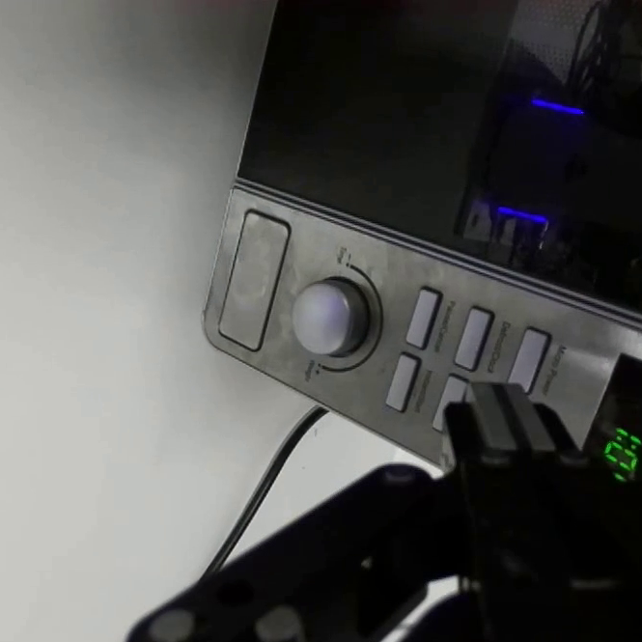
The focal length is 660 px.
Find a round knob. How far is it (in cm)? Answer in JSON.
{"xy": [331, 319], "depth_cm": 26.0}
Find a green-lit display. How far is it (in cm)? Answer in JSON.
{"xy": [639, 404], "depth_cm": 21.3}
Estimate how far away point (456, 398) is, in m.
0.24
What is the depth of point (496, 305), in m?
0.23
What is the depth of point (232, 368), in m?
0.36
